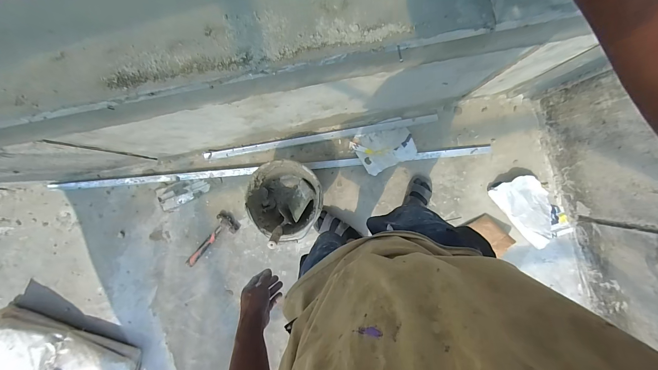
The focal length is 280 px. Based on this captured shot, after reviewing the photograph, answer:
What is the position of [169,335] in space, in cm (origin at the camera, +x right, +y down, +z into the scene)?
(-69.4, 65.8, 121.8)

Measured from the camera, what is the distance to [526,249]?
3.958ft

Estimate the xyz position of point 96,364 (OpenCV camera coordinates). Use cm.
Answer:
(-92.3, 71.5, 111.1)

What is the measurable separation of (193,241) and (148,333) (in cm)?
44.8

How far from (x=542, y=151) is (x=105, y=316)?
6.620 ft

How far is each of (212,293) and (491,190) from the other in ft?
4.26

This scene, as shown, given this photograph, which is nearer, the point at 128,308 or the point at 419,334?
the point at 419,334

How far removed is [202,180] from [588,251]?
1651 millimetres

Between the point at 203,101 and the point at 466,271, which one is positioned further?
the point at 203,101

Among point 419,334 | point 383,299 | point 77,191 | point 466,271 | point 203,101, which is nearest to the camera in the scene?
point 419,334

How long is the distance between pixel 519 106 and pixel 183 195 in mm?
1498

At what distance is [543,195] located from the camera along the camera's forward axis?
1181 millimetres

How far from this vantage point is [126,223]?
1.21m

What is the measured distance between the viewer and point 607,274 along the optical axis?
43.35 inches

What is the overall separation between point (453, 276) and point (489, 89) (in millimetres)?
1035

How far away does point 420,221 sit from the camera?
0.66 metres

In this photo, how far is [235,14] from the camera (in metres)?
0.47

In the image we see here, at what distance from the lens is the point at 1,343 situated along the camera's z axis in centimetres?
107.5

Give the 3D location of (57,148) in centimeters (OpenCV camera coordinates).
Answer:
(-77.0, -10.3, 79.2)

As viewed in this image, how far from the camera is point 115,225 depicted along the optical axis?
1210 millimetres

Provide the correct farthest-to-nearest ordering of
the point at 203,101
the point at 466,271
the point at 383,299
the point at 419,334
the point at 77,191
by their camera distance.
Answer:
the point at 77,191 → the point at 203,101 → the point at 466,271 → the point at 383,299 → the point at 419,334

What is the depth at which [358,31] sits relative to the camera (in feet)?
1.55

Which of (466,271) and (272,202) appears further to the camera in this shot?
(272,202)
